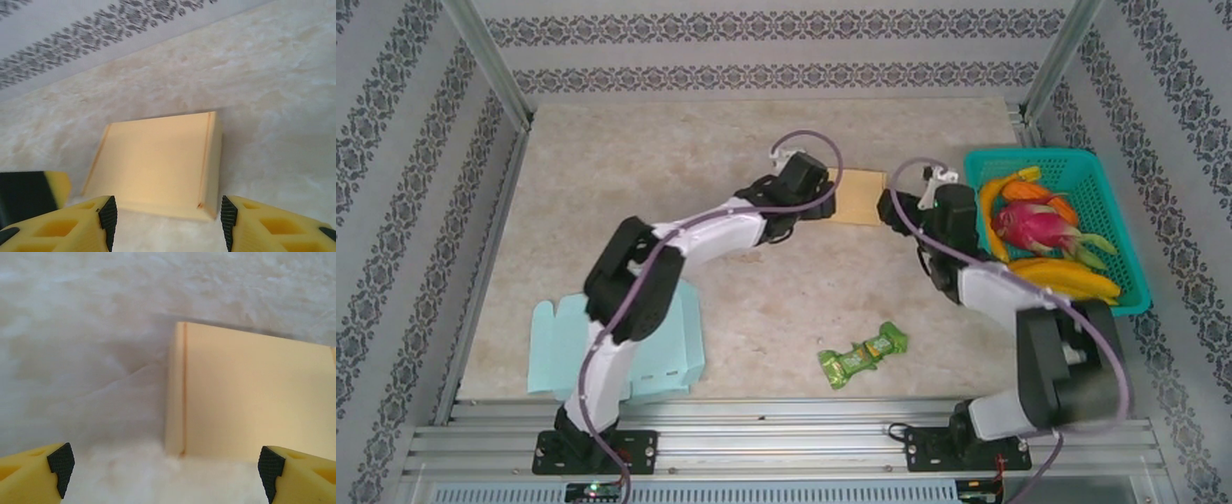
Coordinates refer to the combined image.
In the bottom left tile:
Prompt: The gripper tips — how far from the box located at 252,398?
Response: 9.1 centimetres

